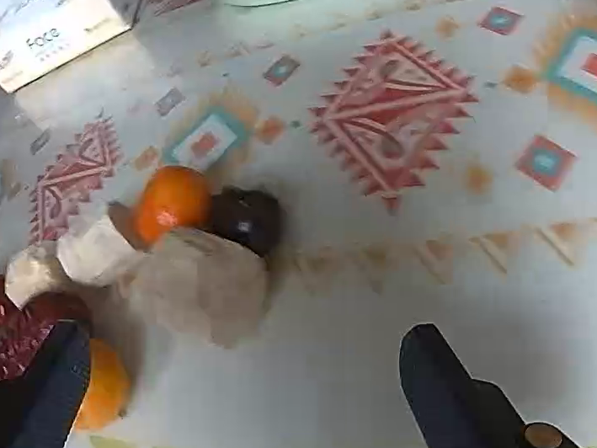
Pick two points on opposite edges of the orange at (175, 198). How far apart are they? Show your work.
Real span ≈ 3.2 cm
Edge pixels: (133, 214), (208, 186)
Span in pixels = √((208 − 133)² + (214 − 186)²) = 80 px
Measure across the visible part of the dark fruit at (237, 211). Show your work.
Real span ≈ 2.8 cm
Edge pixels: (212, 199), (282, 233)
Span in pixels = √((282 − 212)² + (233 − 199)²) = 78 px
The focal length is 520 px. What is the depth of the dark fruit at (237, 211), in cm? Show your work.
Distance from the camera = focal length × real span ÷ span in pixels = 520 × 2.8 ÷ 78 = 18.7 cm
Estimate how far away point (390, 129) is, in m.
0.200
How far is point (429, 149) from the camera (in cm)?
18.4
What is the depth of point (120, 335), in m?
0.196
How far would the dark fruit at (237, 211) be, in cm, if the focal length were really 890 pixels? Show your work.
Distance from the camera = focal length × real span ÷ span in pixels = 890 × 2.8 ÷ 78 = 31.9 cm
